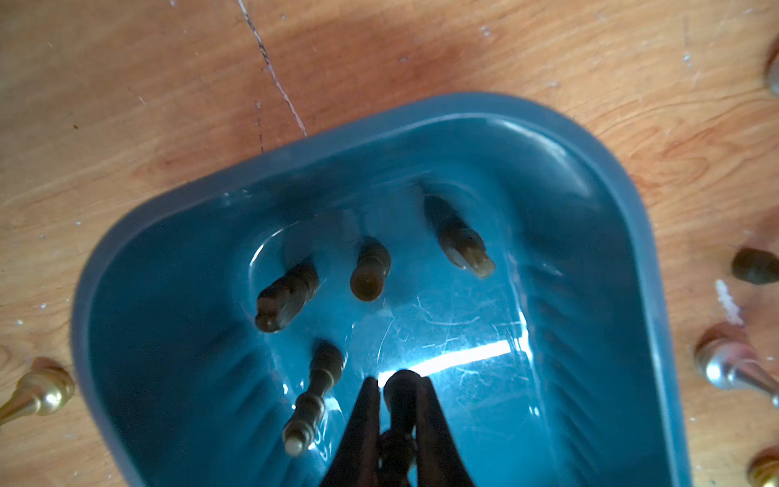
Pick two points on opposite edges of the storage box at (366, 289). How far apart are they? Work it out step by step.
True size ≈ 15.7 cm
Edge pixels: (76, 289), (663, 289)
Size in pixels = 663 − 76 = 587 px
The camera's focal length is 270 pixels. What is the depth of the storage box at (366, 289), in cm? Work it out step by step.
Depth = focal length × true size ÷ size in pixels = 270 × 15.7 ÷ 587 = 7.2 cm
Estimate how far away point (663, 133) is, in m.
0.120
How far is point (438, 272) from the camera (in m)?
0.134
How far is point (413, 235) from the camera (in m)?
0.131
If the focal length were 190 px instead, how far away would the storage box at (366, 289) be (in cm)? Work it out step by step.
Depth = focal length × true size ÷ size in pixels = 190 × 15.7 ÷ 587 = 5.1 cm
